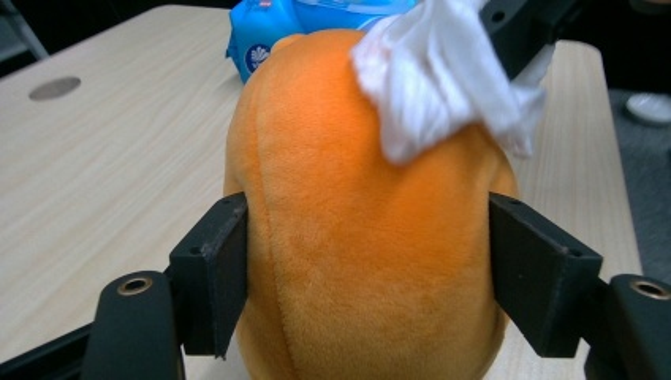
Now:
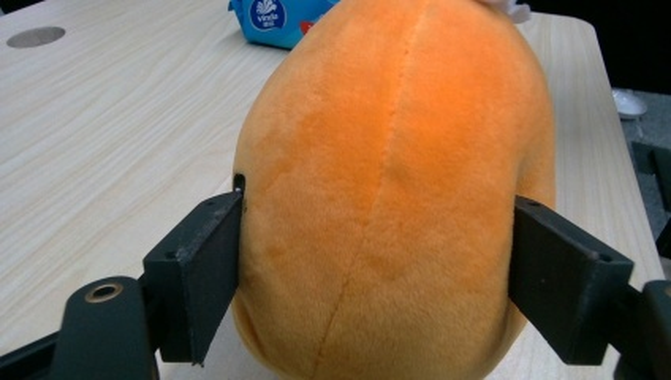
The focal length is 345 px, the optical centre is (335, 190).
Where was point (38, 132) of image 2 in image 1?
[47, 188]
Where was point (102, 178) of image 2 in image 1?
[98, 236]
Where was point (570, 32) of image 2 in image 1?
[573, 60]
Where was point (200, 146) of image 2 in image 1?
[191, 200]
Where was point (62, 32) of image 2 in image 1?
[78, 82]
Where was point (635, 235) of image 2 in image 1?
hidden
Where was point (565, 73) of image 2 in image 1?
[565, 108]
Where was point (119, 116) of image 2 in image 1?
[120, 169]
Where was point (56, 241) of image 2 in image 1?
[51, 304]
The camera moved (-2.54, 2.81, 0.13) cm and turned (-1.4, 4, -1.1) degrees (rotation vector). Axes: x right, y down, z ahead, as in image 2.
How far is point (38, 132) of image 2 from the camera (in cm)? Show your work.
Same point in image 1: (47, 188)
Lens distortion: small
Without the rotation = (47, 188) rotated by (1.4, -4, 1.1) degrees = (3, 173)
Disparity in y = 173 - 132 = 41 px
Pixels from centre = 173 - 190 = -17 px
Depth = (focal length · move down - pixels from centre · move ahead) / disparity = (345 · 2.81 - (-17) · 0.13) / 41 = (969.45 - (-2.21)) / 41 = 971.66 / 41 = 23.7 cm
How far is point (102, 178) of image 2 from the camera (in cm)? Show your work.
Same point in image 1: (98, 236)
Lens distortion: small
Without the rotation = (98, 236) rotated by (1.4, -4, 1.1) degrees = (61, 225)
Disparity in y = 225 - 178 = 47 px
Pixels from centre = 225 - 190 = 35 px
Depth = (focal length · move down - pixels from centre · move ahead) / disparity = (345 · 2.81 - 35 · 0.13) / 47 = (969.45 - 4.55) / 47 = 964.9 / 47 = 20.5 cm
